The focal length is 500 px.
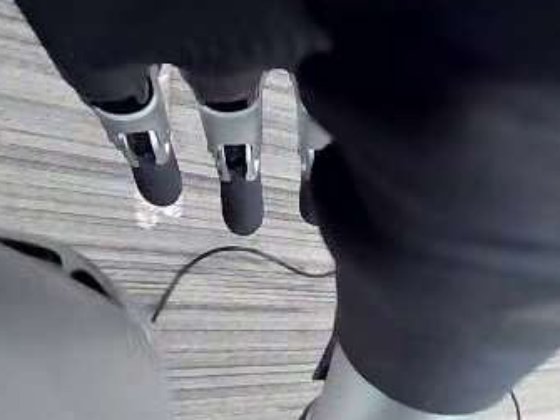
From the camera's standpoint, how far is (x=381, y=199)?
0.06 meters

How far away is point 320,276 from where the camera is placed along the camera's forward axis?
801 millimetres

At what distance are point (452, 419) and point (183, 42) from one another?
7.0cm

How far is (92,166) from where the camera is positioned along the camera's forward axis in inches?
27.60

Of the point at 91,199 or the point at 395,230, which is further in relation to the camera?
the point at 91,199

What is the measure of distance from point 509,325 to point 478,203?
0.063 ft

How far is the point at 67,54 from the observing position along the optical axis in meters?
0.09

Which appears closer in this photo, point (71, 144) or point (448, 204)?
point (448, 204)

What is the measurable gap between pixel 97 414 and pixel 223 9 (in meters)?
0.13

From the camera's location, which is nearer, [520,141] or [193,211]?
[520,141]

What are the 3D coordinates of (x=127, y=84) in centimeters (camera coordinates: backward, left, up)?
(-12.0, 3.3, 2.7)

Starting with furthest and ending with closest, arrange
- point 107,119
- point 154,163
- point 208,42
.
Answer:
point 154,163 > point 107,119 > point 208,42

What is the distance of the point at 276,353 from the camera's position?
736 millimetres

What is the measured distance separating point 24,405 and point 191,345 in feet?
1.89

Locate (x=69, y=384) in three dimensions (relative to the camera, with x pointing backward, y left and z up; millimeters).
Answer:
(-143, 61, -50)

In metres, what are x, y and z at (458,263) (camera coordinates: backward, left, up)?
(-0.059, -0.021, -0.006)

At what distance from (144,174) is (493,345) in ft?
0.46

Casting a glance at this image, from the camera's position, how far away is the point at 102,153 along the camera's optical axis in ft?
2.33

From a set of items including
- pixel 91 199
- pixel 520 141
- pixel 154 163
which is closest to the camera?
pixel 520 141

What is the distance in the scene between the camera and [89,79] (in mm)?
115

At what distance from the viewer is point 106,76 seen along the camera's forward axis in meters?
0.11

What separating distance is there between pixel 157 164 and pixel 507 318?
5.27 inches

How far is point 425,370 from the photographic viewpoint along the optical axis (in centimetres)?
6.9
